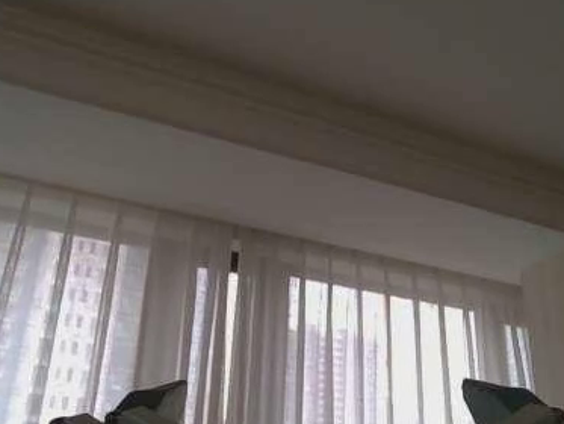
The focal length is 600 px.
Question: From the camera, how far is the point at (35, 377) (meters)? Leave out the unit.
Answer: 2.27

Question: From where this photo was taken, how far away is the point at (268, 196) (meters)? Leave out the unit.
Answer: 2.38

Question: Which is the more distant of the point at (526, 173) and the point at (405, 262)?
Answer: point at (405, 262)

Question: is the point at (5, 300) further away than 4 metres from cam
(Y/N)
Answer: N

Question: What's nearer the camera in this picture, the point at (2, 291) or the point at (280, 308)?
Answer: point at (2, 291)

